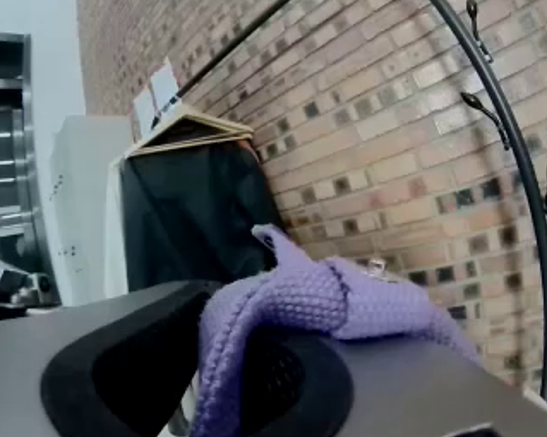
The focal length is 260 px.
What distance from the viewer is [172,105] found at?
2.826 ft

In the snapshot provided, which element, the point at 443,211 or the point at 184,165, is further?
the point at 184,165

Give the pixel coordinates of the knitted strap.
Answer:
(222,347)

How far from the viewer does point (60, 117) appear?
181.7cm

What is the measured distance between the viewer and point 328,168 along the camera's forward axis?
80.5 cm

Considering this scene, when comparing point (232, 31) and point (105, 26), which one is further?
point (105, 26)

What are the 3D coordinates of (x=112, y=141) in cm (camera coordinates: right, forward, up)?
(-100.4, 136.6, 44.9)

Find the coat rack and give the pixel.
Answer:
(480, 53)

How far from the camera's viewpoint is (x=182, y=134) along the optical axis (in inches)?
31.92

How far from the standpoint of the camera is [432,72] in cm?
56.6

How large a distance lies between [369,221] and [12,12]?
378.1cm

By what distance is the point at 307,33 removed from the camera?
696mm

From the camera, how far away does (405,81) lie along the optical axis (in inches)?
23.94

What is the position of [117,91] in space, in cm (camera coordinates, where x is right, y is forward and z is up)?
(-113.2, 150.8, 89.9)

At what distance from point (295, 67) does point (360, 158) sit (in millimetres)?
357

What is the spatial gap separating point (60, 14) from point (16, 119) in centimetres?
147.6

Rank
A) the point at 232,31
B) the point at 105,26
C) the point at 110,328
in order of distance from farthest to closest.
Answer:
1. the point at 105,26
2. the point at 232,31
3. the point at 110,328

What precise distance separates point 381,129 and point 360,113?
7.3 centimetres

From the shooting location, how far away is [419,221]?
701 mm
